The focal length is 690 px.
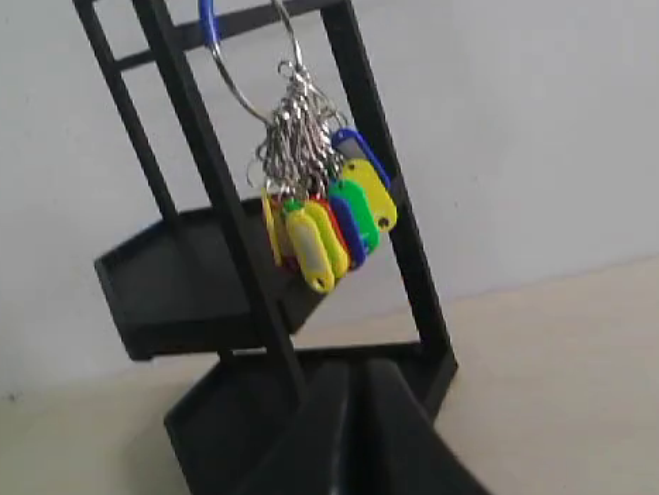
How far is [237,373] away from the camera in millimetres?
658

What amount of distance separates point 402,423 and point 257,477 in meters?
0.022

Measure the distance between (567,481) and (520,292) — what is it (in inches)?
10.95

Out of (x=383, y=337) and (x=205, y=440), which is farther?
(x=383, y=337)

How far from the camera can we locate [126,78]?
669mm

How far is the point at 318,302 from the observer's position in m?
0.386

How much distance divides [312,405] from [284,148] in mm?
281

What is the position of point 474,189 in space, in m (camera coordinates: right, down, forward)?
(0.141, -0.056, 0.665)

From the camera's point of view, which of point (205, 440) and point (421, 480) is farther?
point (205, 440)

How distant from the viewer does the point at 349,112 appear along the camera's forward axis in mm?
642

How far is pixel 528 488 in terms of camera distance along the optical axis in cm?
43.3

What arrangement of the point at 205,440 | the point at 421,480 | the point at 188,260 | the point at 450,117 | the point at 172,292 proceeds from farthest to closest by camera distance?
the point at 450,117 > the point at 205,440 > the point at 188,260 > the point at 172,292 > the point at 421,480

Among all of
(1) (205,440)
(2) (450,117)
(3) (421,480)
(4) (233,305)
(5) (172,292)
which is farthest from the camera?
(2) (450,117)

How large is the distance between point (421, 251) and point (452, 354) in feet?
0.339

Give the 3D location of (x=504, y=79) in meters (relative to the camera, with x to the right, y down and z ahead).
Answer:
(0.159, -0.153, 0.623)

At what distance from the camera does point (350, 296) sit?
737 millimetres

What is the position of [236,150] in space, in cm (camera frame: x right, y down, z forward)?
(-9.0, -9.5, 67.8)

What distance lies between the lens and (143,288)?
45.6cm

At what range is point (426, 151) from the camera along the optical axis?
25.92 inches

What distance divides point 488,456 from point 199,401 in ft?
0.878

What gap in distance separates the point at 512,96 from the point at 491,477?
342 mm

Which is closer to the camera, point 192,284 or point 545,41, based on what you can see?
point 192,284

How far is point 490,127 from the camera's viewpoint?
0.641 metres
